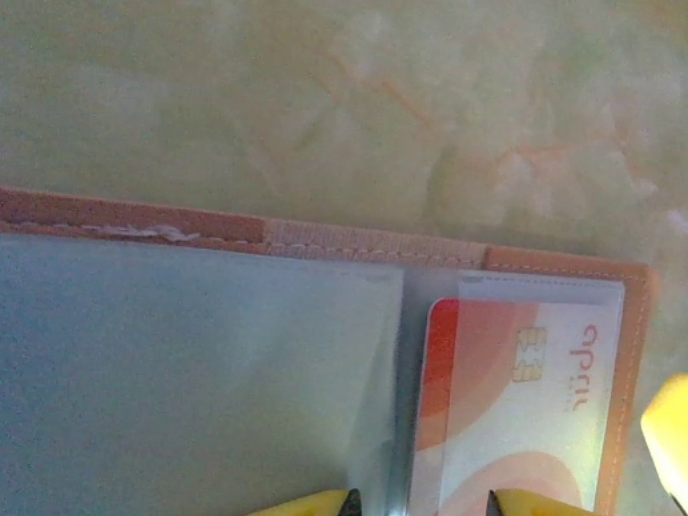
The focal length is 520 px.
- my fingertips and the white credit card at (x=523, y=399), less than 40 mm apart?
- Yes
